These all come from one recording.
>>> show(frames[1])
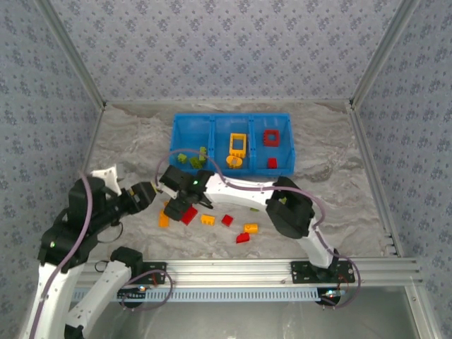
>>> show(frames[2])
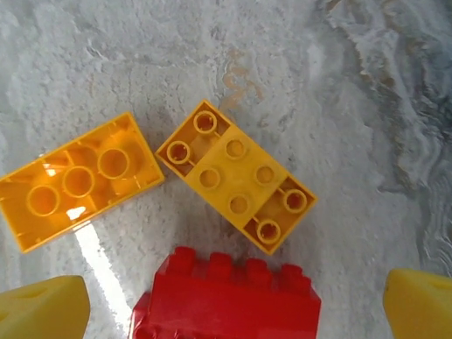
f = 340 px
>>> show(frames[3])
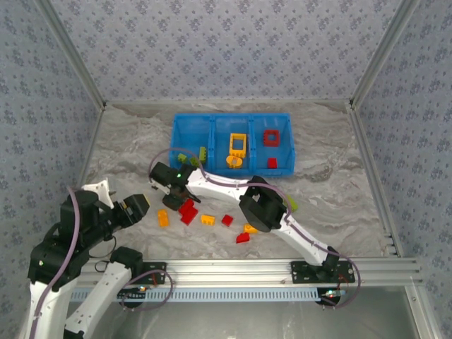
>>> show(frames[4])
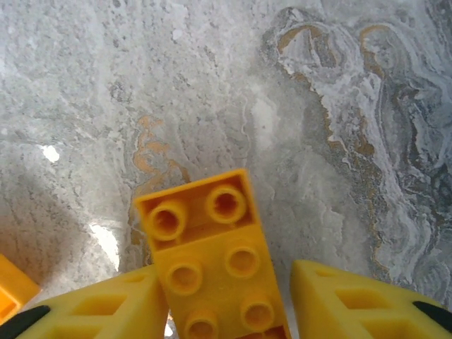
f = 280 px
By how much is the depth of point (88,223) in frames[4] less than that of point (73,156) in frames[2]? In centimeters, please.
4.7
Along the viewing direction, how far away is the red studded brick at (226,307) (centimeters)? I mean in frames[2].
12.8
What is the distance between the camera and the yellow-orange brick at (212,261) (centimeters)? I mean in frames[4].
7.2
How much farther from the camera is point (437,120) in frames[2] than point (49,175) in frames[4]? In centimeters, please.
6.8
